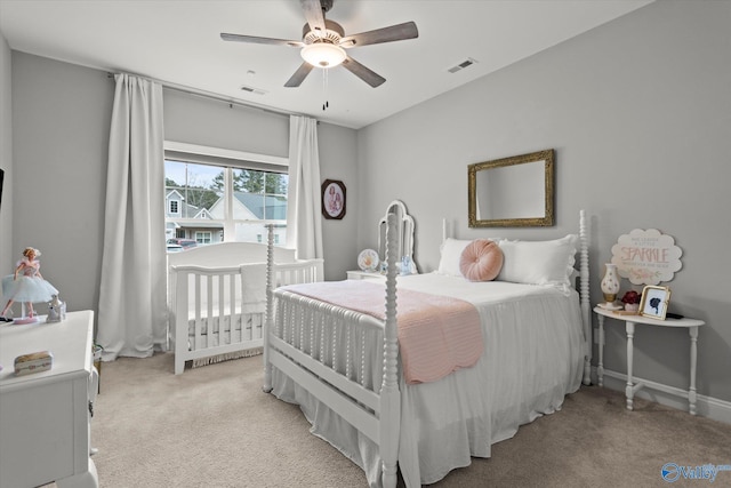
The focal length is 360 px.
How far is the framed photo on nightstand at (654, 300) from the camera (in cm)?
214.8
